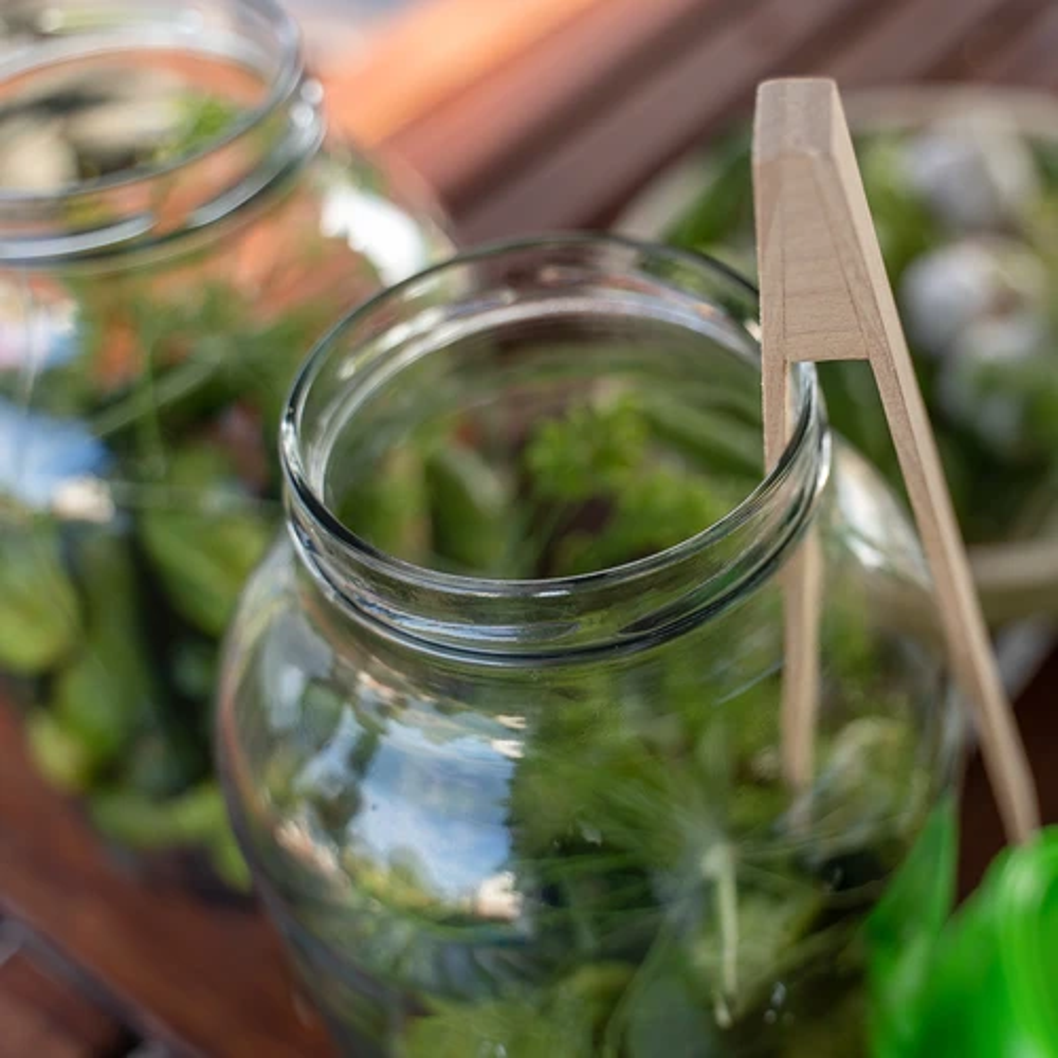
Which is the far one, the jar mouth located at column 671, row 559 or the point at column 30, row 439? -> The point at column 30, row 439
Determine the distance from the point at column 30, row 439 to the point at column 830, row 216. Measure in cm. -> About 25.4 centimeters
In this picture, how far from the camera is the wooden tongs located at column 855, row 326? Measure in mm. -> About 396 millimeters
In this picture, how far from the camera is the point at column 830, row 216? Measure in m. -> About 0.376 meters
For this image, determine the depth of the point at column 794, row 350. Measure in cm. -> About 40.2 centimeters
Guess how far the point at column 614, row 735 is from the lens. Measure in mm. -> About 453 millimeters
